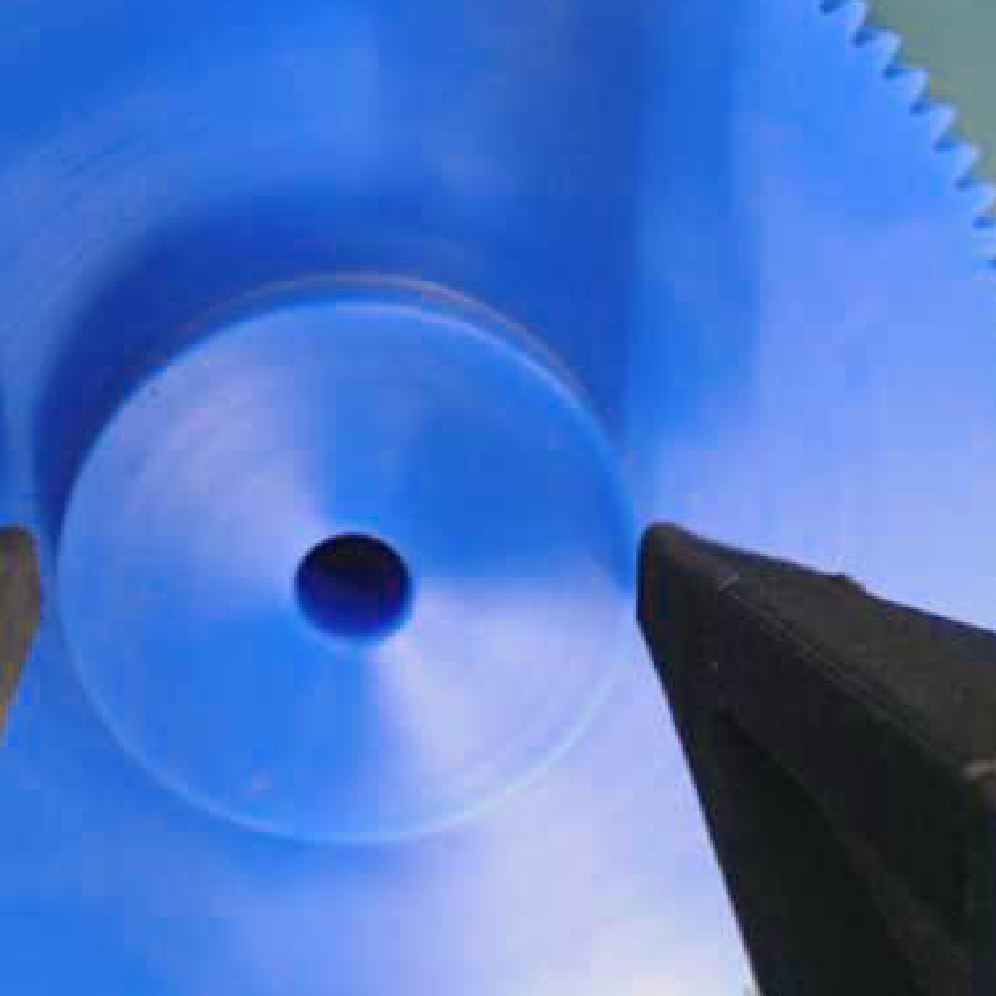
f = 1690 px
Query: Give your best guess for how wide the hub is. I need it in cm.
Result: 1.2 centimetres
